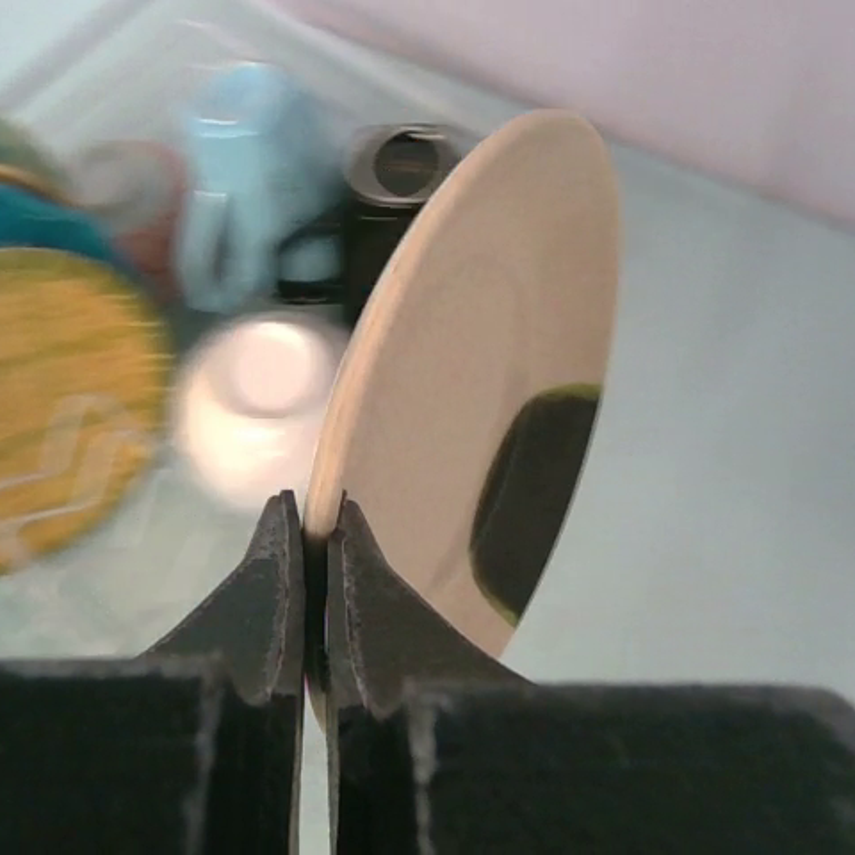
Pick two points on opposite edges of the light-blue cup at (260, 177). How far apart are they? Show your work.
True size ≈ 12.1 cm
Edges: (255, 294), (266, 65)
Apparent size = √((266 − 255)² + (294 − 65)²) = 229 px
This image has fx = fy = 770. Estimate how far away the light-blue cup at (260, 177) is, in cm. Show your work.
Distance = focal length × true size / apparent size = 770 × 12.1 / 229 = 40.7 cm
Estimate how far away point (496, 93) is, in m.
0.54
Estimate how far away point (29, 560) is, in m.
0.41
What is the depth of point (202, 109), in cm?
38.7
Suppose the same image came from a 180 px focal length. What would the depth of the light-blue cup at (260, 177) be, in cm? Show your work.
Distance = focal length × true size / apparent size = 180 × 12.1 / 229 = 9.5 cm
